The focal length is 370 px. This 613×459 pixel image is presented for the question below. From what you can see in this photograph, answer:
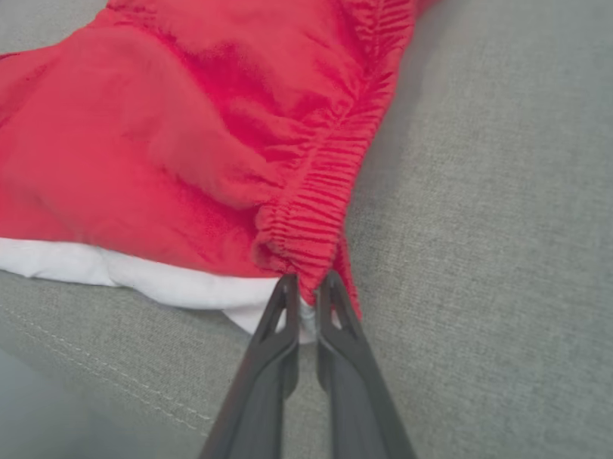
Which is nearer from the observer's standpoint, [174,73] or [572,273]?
[572,273]

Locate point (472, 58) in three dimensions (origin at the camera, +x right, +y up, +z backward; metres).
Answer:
(0.070, 0.073, -0.162)

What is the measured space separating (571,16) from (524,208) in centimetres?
10.0

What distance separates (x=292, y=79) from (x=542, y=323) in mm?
131

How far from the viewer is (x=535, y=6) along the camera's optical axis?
0.555 ft

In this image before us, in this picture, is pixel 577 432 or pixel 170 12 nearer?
pixel 577 432

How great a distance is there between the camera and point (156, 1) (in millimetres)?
222

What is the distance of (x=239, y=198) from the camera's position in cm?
14.4

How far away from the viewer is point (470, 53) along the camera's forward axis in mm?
163

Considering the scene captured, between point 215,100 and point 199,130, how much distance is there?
0.087 feet

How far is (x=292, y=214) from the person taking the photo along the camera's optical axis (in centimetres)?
12.4

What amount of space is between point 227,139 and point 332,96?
4.8cm

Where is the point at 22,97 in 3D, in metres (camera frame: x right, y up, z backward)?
(-0.182, 0.085, -0.237)

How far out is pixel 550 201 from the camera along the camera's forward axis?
0.125 meters

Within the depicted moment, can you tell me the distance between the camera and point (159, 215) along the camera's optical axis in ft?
0.526

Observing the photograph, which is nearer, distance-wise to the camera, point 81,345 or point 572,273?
point 572,273

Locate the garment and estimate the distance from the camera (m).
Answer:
[159,113], 0.183 m

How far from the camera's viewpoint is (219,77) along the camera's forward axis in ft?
0.596
